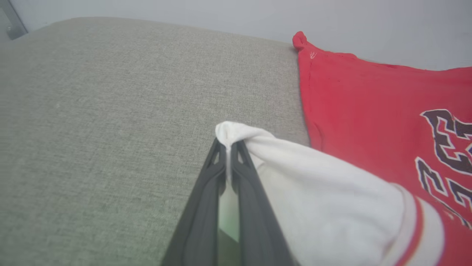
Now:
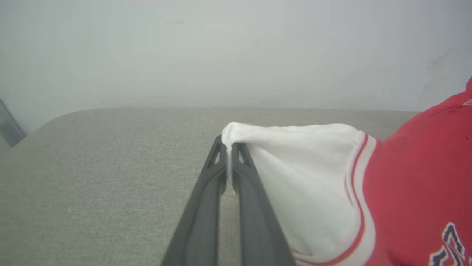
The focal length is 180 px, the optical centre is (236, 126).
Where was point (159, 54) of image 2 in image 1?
out of view
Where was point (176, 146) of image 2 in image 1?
[202, 61]
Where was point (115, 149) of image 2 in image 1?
[125, 52]
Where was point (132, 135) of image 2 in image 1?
[147, 42]
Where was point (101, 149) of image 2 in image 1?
[108, 50]
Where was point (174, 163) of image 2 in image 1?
[197, 78]
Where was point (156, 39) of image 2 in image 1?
out of view
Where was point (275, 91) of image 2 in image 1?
[322, 35]
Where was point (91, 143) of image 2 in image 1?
[97, 42]
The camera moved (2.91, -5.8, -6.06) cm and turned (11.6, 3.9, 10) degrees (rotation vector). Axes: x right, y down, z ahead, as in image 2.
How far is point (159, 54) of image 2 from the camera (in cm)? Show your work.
Same point in image 1: out of view, so can't triangulate
Estimated depth ≈ 49.9 cm
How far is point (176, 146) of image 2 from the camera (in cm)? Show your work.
Same point in image 1: (202, 61)
Lens distortion: small
Corrected for the turn = (202, 61) rotated by (-11.6, -3.9, -10) degrees = (184, 107)
Parallax in y = 107 − 146 = -39 px
Pixels from centre = 107 − 126 = -19 px
Depth = (focal length × move down − pixels from centre × move ahead) / parallax = (180 × (-5.8) − (-19) × (-6.06)) / (-39) = (-1044 − 115.14) / (-39) = -1159.14 / (-39) = 29.7 cm
